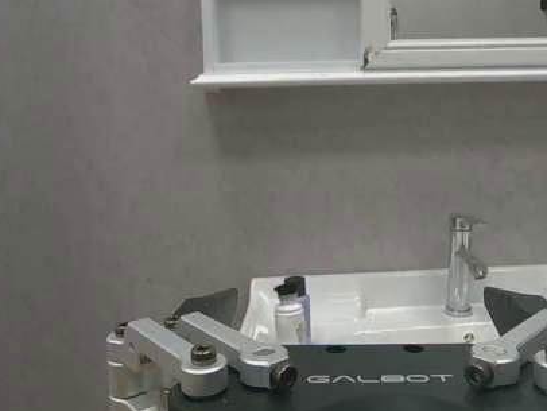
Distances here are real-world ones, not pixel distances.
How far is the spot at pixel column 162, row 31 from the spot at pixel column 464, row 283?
73.9 cm
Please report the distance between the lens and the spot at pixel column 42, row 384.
112.1 cm
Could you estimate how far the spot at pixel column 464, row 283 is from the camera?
95.6 cm
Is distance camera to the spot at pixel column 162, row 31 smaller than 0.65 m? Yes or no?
no
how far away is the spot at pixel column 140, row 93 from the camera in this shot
103.2 cm
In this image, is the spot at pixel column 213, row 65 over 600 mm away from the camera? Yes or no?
yes
